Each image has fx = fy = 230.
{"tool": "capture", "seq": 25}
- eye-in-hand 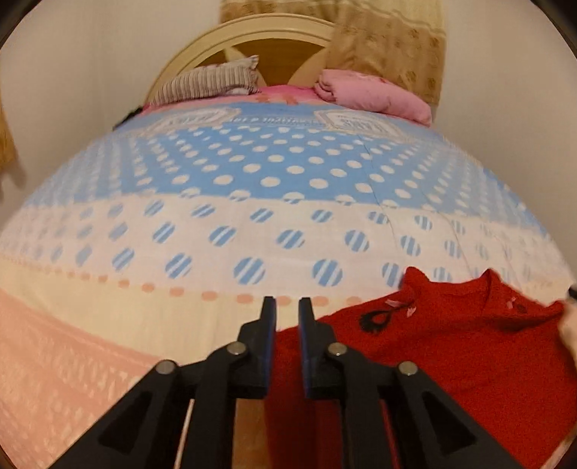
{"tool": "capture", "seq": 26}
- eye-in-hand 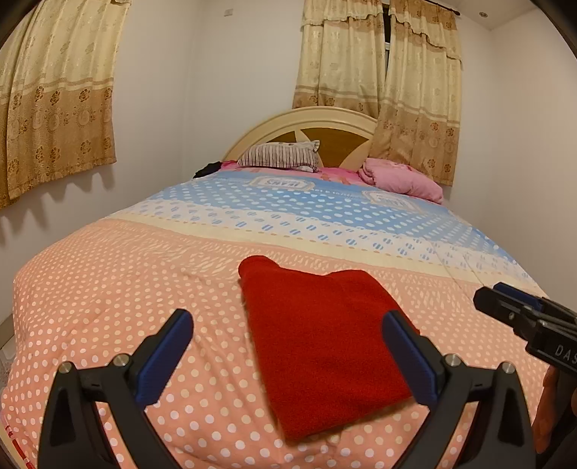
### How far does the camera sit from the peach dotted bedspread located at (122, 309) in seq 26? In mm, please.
274 millimeters.

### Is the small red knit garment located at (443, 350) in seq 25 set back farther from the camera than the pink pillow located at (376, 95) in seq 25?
No.

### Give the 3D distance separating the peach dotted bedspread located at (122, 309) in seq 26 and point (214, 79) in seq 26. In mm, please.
2266 millimeters.

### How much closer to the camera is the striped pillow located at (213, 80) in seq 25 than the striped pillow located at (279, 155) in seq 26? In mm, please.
644 millimeters.

